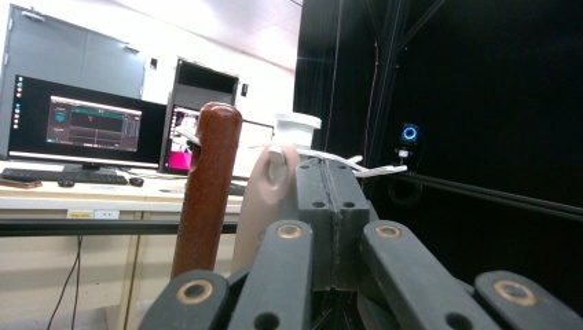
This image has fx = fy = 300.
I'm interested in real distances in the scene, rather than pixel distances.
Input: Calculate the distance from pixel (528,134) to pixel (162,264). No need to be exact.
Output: 1.5 metres
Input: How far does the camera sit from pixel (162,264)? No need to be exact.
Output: 1.3 metres
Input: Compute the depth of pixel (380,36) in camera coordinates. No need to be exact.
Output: 1.3 metres
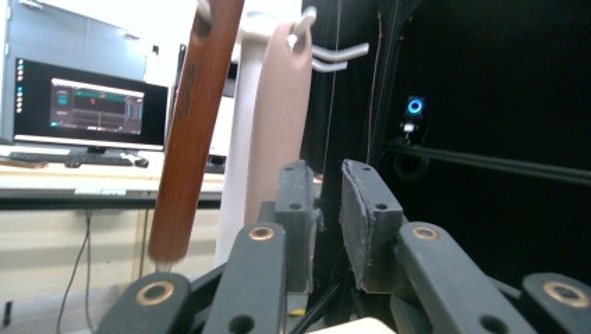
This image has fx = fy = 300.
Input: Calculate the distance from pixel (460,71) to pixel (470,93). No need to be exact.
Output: 0.1 metres
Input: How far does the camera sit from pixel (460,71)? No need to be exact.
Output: 1.2 metres
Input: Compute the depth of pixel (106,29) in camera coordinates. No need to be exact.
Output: 3.4 metres
